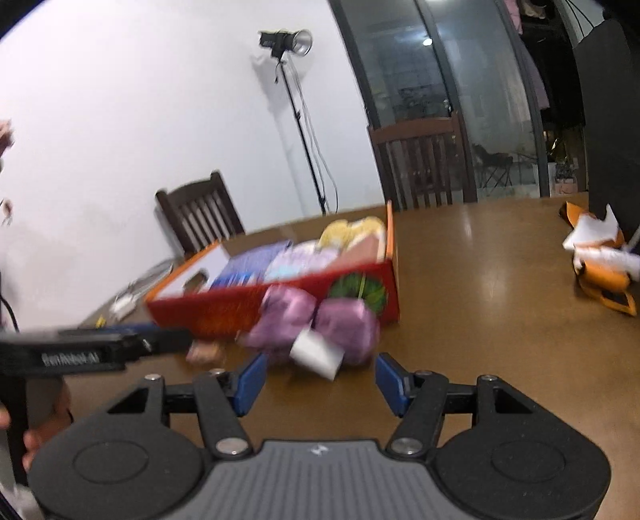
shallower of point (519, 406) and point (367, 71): point (519, 406)
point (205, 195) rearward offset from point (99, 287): 411 millimetres
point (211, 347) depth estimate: 317 millimetres
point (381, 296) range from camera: 274 millimetres
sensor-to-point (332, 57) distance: 1476 millimetres
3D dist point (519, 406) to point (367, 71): 2114 millimetres
